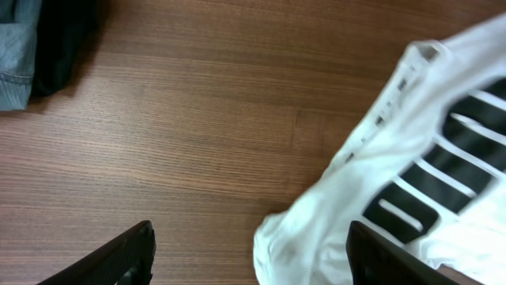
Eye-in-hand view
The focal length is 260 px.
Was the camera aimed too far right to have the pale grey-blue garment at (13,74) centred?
yes
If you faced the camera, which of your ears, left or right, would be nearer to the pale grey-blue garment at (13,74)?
right
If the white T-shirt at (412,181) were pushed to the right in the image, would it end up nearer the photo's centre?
no
